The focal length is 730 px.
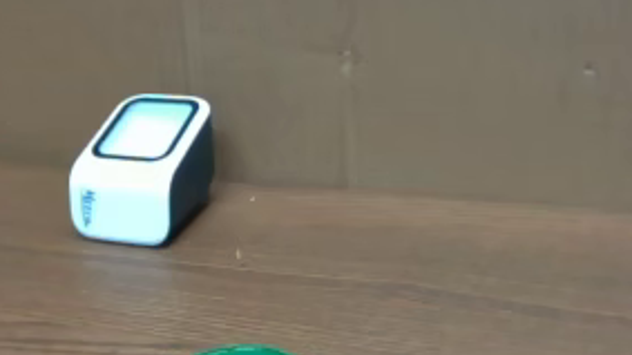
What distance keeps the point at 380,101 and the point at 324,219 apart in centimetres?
11.5

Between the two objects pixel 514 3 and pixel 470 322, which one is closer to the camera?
pixel 470 322

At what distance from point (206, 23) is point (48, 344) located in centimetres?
32.5

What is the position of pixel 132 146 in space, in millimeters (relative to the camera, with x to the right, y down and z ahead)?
(-148, -25, 583)

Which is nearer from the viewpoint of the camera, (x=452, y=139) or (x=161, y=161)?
(x=161, y=161)

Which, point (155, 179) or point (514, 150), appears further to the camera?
point (514, 150)

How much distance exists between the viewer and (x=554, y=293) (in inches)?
19.16

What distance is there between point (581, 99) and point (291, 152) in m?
0.254

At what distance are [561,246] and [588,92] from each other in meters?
0.127

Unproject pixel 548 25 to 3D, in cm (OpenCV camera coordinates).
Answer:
(17.9, -11.7, 56.9)

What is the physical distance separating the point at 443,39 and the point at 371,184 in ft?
0.479

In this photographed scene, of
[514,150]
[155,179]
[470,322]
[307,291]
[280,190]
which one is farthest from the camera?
[280,190]

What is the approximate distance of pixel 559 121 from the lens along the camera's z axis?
0.596m

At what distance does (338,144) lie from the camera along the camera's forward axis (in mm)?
657

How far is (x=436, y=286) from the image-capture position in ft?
1.643

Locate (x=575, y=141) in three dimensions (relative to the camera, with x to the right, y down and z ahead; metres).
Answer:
(0.211, -0.029, 0.599)

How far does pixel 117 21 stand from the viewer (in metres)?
0.677

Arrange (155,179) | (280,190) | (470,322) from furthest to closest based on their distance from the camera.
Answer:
(280,190) > (155,179) > (470,322)

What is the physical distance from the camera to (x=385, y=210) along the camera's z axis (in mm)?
618

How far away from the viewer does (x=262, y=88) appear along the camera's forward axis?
0.658 meters

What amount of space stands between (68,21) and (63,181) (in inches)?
6.12

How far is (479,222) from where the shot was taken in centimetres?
59.3

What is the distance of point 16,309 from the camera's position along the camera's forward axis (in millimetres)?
489
